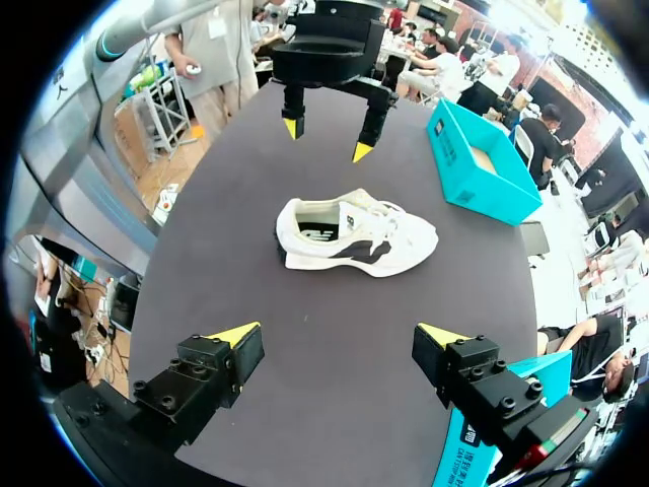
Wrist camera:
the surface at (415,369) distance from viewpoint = 12 inches
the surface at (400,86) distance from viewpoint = 70 inches
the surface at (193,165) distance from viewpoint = 53 inches
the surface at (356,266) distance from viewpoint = 14 inches
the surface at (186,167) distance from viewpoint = 52 inches
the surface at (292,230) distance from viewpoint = 11 inches
